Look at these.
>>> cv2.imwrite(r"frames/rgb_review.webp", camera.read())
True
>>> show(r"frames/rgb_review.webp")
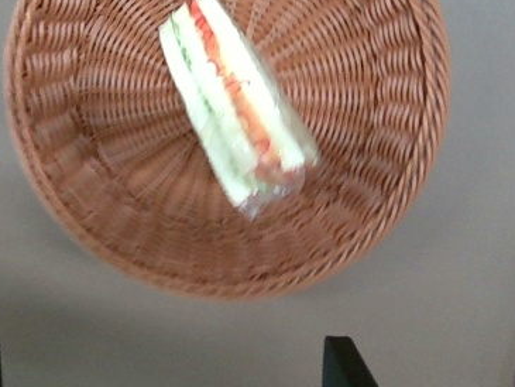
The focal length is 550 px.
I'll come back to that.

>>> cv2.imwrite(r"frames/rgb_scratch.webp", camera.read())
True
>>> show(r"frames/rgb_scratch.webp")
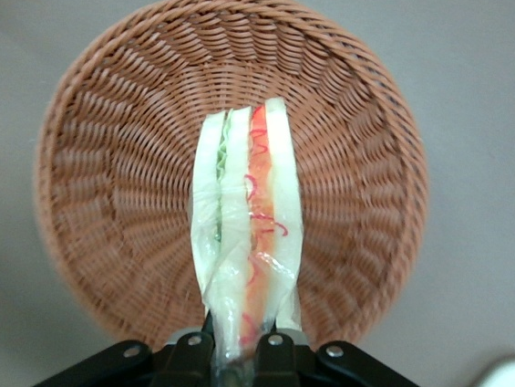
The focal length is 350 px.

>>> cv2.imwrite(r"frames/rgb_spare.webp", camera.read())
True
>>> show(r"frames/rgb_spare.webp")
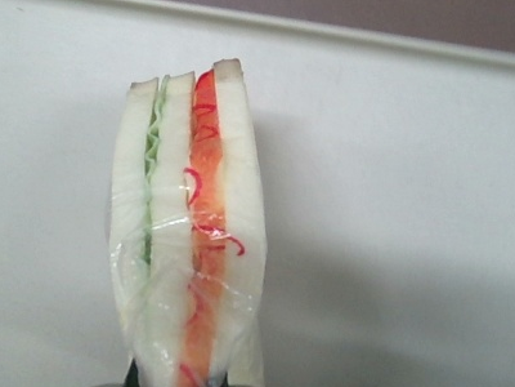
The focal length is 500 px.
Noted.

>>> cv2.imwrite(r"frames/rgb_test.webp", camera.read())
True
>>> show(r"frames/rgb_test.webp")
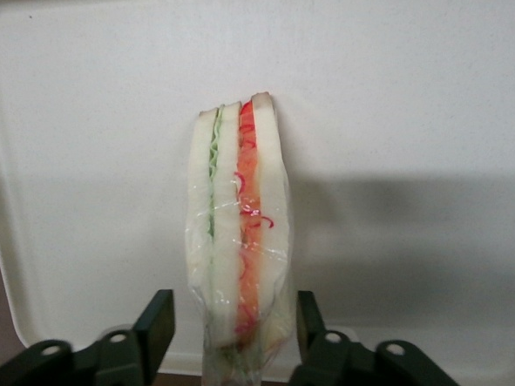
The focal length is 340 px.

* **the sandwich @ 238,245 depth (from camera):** 15.2 cm
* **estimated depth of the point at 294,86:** 20.4 cm
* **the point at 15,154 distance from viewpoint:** 24.3 cm
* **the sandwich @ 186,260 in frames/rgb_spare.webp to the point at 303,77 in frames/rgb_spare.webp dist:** 14.7 cm
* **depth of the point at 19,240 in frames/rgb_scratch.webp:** 34.5 cm
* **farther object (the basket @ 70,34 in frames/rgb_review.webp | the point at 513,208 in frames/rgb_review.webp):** the point at 513,208 in frames/rgb_review.webp
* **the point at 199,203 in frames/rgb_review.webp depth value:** 42.5 cm
